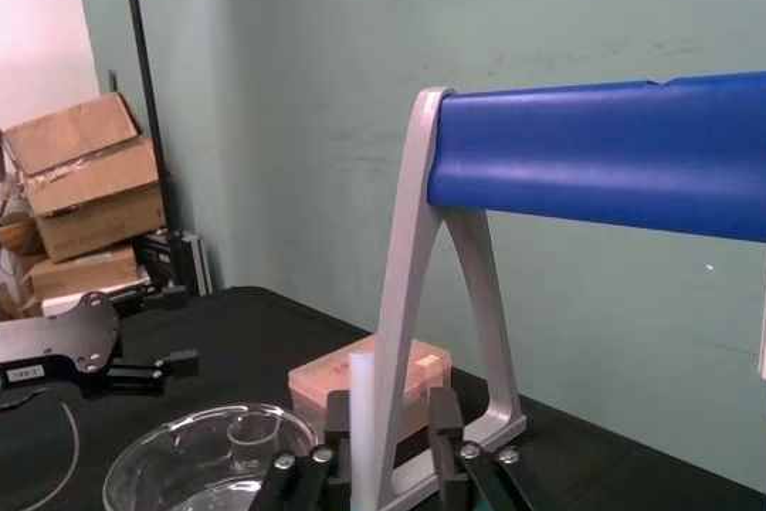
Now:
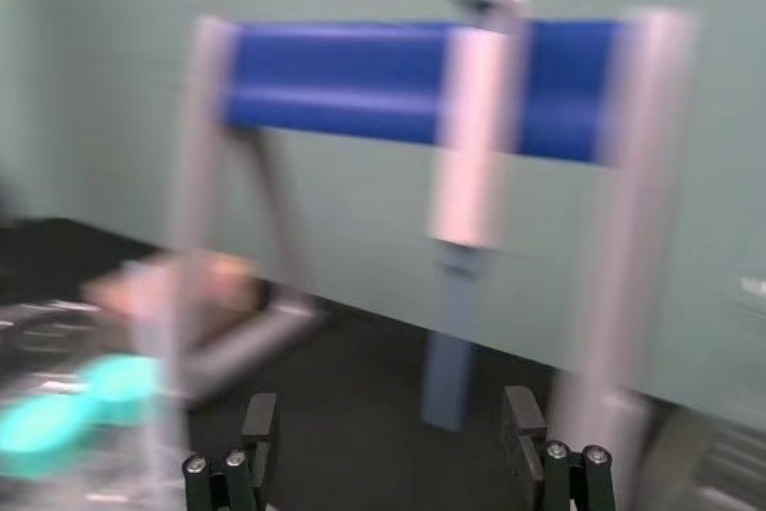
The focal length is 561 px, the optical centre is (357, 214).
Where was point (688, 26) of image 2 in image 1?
out of view
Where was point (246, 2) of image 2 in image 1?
[440, 74]
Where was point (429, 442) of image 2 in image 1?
out of view
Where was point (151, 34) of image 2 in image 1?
[346, 111]
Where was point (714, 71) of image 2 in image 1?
out of view
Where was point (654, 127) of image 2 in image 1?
out of view
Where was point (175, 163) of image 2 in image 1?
[364, 236]
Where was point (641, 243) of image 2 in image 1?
out of view
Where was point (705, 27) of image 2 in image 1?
out of view
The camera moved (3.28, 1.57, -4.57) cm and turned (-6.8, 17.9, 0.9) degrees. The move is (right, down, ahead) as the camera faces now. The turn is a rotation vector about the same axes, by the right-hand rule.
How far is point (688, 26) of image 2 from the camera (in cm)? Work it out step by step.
In image 1: out of view, so can't triangulate
Depth by eye ≈ 54.8 cm
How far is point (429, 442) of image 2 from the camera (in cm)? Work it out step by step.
In image 1: out of view, so can't triangulate
Depth by eye ≈ 37.8 cm
